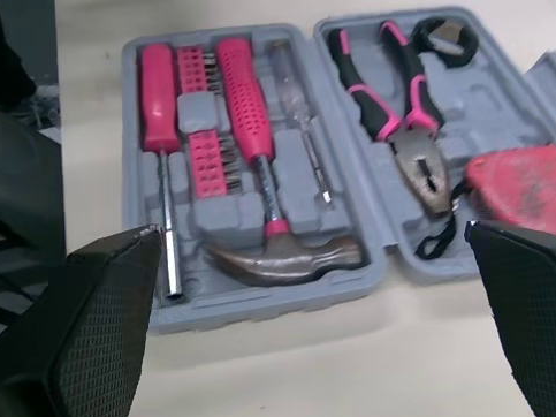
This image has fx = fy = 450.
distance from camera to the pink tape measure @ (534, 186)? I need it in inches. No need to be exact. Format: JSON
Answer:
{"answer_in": 9}
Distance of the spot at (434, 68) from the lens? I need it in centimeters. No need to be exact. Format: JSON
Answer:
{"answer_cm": 30}
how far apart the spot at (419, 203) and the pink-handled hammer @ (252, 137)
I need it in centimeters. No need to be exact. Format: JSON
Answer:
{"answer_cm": 10}
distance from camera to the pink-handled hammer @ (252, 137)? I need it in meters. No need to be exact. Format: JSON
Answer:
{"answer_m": 0.25}
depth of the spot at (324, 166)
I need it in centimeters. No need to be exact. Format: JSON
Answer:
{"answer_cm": 25}
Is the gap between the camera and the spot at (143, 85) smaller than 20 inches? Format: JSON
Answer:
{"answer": true}
